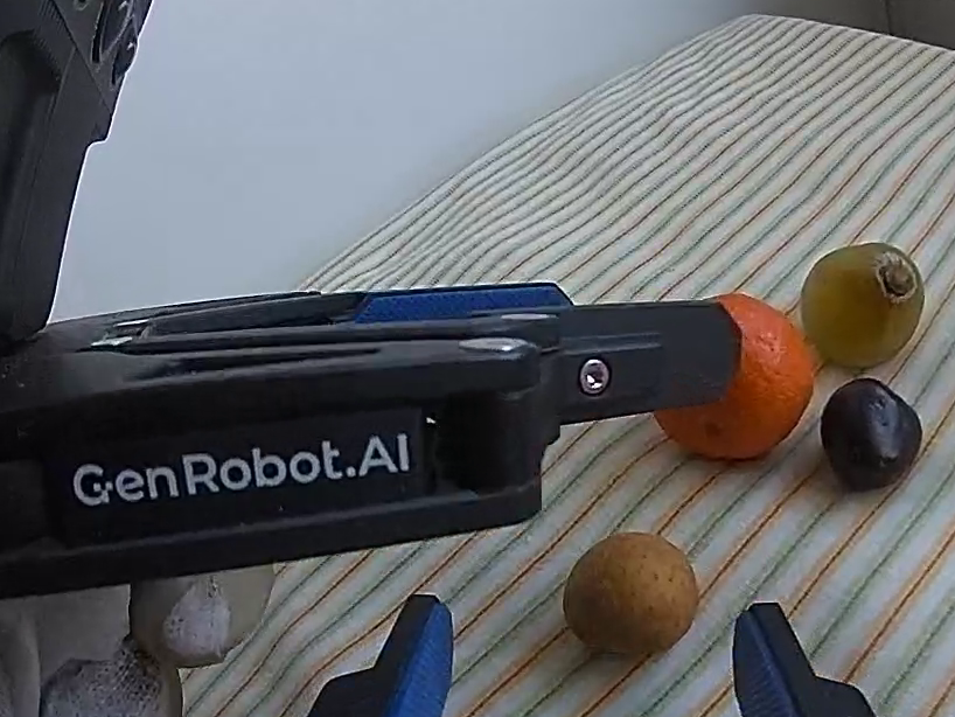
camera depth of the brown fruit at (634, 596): 14 centimeters.
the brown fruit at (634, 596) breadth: 3 centimeters.
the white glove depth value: 7 centimeters.
